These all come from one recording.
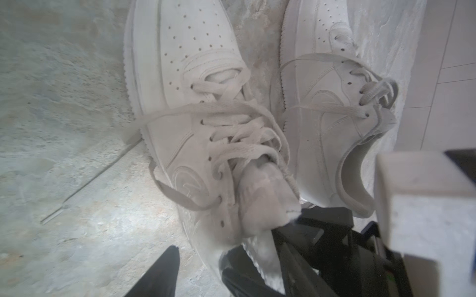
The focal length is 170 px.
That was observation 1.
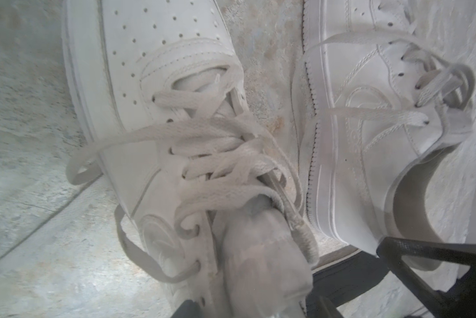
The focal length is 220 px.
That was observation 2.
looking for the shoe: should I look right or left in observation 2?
Right

